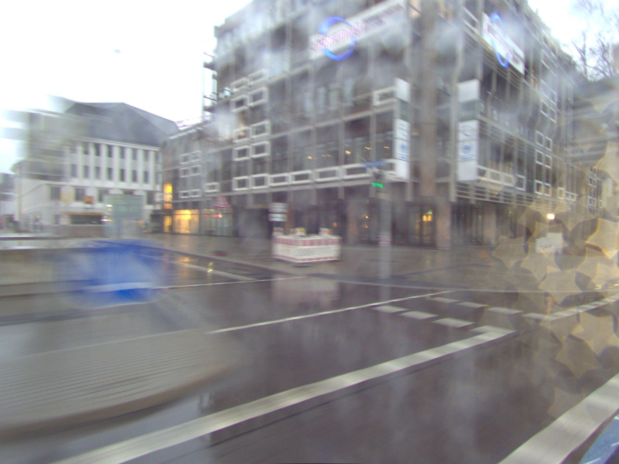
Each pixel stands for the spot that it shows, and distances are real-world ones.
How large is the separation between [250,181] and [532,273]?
75.3 ft

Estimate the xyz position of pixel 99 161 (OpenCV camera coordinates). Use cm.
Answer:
(-3067, -998, 5674)

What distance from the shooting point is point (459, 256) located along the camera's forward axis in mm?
18844

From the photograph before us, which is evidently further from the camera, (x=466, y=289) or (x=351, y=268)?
(x=351, y=268)

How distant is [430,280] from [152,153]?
2322 inches

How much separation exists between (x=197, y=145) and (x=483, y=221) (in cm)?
3225

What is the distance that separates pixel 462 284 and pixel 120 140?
196 ft

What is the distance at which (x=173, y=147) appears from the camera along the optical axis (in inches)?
1900

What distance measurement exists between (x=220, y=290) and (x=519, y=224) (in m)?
32.9

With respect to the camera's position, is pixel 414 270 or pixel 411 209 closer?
pixel 414 270

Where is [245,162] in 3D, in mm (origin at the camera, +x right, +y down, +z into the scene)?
(-5692, -5984, 34276)

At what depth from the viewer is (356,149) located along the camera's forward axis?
25.4 meters

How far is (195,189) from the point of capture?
4366 centimetres

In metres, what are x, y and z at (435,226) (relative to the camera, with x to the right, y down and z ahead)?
(9.43, -0.39, 28.47)

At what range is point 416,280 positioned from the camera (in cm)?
1128

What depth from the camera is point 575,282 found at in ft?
37.5

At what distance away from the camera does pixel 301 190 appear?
1135 inches

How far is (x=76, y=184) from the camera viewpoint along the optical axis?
54936 millimetres

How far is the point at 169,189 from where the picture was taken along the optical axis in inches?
2113

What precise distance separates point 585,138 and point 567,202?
29440 mm

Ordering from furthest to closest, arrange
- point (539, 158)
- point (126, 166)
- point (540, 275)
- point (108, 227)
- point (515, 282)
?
1. point (126, 166)
2. point (108, 227)
3. point (539, 158)
4. point (540, 275)
5. point (515, 282)

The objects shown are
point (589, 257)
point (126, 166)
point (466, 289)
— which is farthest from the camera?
point (126, 166)

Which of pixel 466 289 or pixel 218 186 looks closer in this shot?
pixel 466 289
